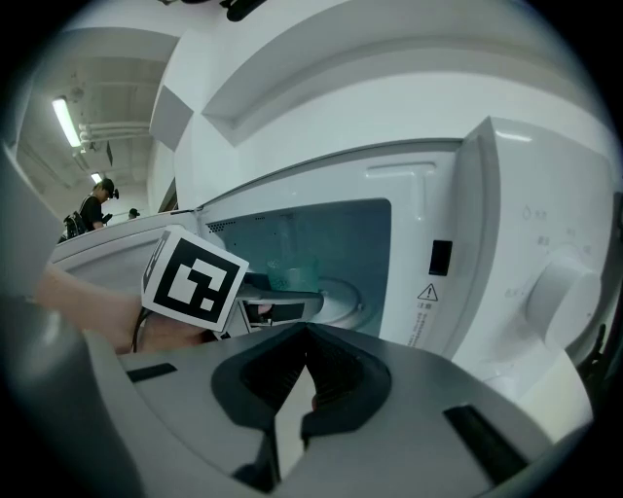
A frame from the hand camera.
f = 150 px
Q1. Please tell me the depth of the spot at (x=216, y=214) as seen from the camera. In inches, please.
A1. 7.6 inches

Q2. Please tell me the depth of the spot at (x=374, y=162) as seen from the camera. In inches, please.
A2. 3.0 inches

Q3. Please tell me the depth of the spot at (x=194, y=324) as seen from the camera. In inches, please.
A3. 3.5 inches

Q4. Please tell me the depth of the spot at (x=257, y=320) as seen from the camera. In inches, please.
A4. 5.4 inches

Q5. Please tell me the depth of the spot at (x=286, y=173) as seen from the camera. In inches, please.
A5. 4.3 inches

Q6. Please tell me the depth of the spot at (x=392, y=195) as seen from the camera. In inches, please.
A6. 3.1 inches

